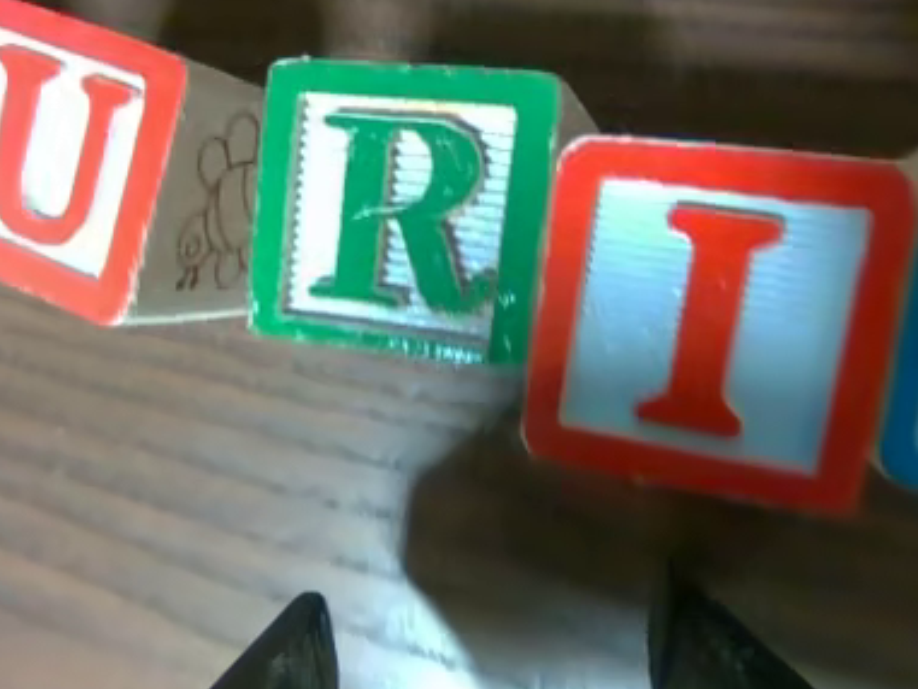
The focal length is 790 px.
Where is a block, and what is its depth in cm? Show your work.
Pixel: (413, 148)
Edge pixels: (408, 353), (433, 67)
Size in the image = √((433 - 408)² + (353 - 67)²) = 287 px
Physical size ≈ 2.7 cm
Depth = focal length · physical size / size in the image = 790 · 2.7 / 287 = 7.4 cm
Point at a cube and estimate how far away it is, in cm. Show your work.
Pixel: (728, 256)
Edge pixels: (542, 290), (892, 343)
Size in the image = √((892 - 542)² + (343 - 290)²) = 354 px
Physical size ≈ 3.0 cm
Depth = focal length · physical size / size in the image = 790 · 3.0 / 354 = 6.7 cm
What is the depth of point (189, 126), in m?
0.083
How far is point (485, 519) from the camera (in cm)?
10.9
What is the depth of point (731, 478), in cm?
7.0
